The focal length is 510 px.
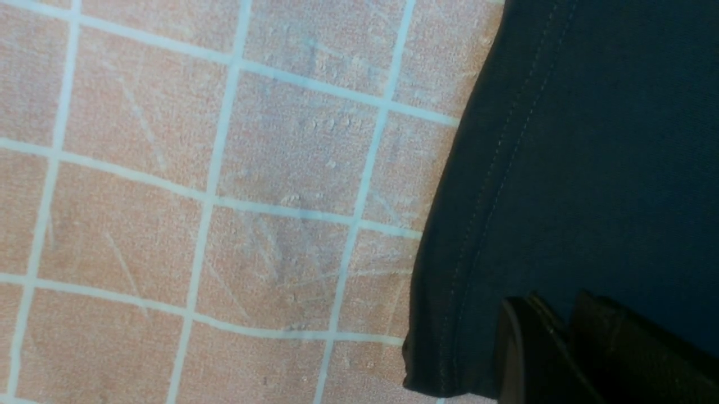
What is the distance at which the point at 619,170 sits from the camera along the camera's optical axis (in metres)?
0.172

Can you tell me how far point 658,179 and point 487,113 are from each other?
0.215 feet

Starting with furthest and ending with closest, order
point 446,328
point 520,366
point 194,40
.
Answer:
point 446,328
point 194,40
point 520,366

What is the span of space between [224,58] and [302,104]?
2.6 cm

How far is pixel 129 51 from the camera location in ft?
0.474

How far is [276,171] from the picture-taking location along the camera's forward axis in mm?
161

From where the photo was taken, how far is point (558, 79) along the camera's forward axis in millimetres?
164

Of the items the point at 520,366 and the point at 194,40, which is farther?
the point at 194,40

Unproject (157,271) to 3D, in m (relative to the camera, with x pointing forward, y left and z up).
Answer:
(0.159, 0.064, -0.020)

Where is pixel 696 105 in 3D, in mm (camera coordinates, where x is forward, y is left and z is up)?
(171, -113, 35)

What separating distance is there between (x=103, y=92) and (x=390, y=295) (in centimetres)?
11.1

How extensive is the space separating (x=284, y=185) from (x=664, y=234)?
13.3 centimetres

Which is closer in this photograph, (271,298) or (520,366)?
(520,366)

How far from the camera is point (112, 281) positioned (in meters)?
0.158

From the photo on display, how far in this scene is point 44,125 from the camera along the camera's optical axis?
0.478 feet

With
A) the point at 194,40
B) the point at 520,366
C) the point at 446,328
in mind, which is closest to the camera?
the point at 520,366

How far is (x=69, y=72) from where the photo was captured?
0.143 m

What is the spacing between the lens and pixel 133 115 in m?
0.149

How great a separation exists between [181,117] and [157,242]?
0.129 feet

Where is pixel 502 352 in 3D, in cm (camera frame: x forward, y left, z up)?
(10.9, -3.0, -3.1)

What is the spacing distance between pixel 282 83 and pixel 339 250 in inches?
2.27

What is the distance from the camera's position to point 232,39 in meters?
0.148
